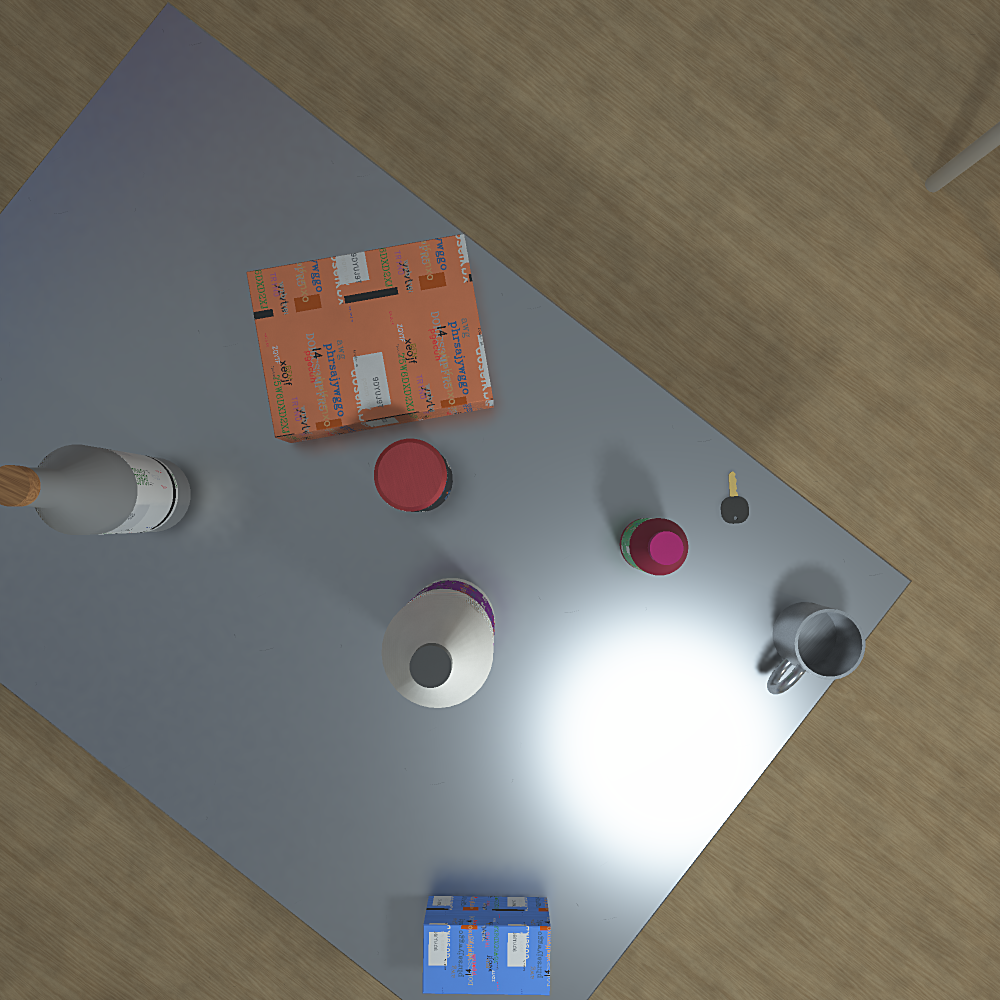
Find the distance between the point at (432, 196) and the camera. Use centimetres. Round it.
Around 173 centimetres
What's the depth of the bottle at (654, 545) in this frame (centimetres)? Round it.
Around 89 centimetres
what is distance of the point at (620, 293) to the camera
Use centimetres. Round it.
Around 173 centimetres
What's the distance from my viewpoint to the can at (412, 476) (centimetres)? Round it.
Around 90 centimetres
How far into the scene is the box at (370, 339), counting from the camera (centimetres)? Round it.
Around 95 centimetres
